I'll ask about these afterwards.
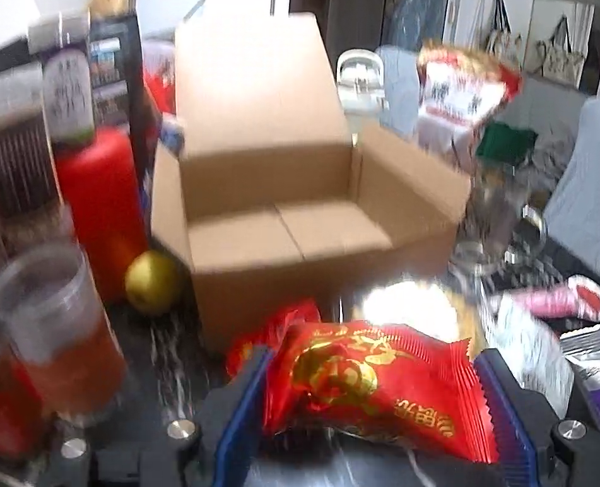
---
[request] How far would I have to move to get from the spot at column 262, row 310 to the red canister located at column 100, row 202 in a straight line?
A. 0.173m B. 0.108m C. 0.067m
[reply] A.
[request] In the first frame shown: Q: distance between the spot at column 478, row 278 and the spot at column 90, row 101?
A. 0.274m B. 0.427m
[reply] B.
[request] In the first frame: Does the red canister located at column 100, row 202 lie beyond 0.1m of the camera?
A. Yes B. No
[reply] A.
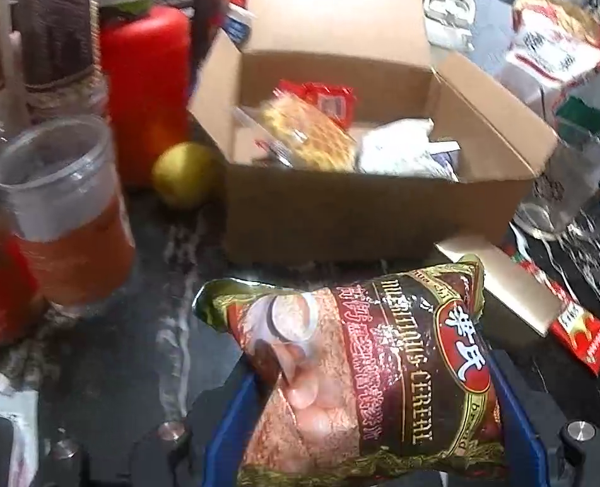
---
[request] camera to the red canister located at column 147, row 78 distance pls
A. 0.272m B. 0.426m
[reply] A.
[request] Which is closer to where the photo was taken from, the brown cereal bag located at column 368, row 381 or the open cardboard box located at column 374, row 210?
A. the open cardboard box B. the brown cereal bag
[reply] B.
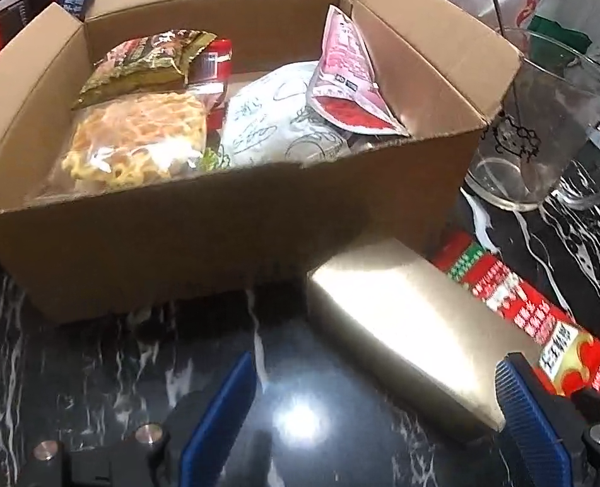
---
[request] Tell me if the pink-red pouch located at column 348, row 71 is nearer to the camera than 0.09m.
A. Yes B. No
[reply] B.
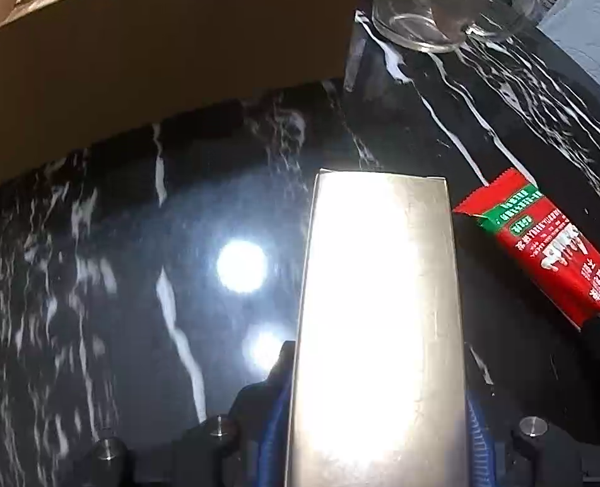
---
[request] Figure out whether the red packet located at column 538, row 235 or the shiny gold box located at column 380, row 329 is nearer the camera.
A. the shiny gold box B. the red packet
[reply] A.
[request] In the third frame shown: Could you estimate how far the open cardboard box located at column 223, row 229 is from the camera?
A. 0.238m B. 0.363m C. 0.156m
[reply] C.
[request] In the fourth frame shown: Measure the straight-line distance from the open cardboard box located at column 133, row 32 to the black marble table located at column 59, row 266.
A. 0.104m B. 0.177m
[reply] A.
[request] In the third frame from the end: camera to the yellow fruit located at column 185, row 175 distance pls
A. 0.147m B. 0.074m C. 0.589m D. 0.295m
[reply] D.
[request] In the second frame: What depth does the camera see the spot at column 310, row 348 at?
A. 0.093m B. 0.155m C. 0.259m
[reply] A.
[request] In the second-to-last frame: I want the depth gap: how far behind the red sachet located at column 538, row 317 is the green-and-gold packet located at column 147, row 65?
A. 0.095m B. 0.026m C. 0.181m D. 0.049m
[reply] D.
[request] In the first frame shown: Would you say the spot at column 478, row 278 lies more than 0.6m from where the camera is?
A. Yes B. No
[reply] B.
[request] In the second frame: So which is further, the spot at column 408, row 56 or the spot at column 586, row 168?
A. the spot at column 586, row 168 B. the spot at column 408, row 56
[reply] B.
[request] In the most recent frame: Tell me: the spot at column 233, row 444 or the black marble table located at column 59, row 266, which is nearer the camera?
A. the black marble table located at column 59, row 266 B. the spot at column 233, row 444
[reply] B.
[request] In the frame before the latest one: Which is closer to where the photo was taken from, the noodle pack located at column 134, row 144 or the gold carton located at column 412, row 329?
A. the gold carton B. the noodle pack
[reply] A.
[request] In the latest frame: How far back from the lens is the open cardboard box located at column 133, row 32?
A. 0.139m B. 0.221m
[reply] A.
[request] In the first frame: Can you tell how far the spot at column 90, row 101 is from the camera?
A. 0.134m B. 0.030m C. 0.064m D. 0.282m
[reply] D.
